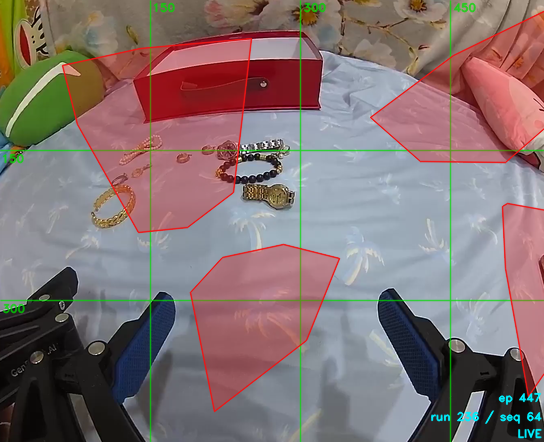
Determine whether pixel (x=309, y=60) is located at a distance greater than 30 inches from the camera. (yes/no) no
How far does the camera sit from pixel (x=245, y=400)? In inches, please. Estimated at 4.9 inches.
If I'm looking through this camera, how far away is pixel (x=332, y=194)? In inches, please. The camera is 9.9 inches from pixel (x=332, y=194).
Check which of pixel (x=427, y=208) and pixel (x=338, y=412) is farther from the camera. Pixel (x=427, y=208) is further away.
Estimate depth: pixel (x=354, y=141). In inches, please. Somewhere near 13.1 inches.
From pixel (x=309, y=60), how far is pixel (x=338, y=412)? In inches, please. Best guess: 16.8 inches.
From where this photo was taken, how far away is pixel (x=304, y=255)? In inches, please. 7.9 inches from the camera.
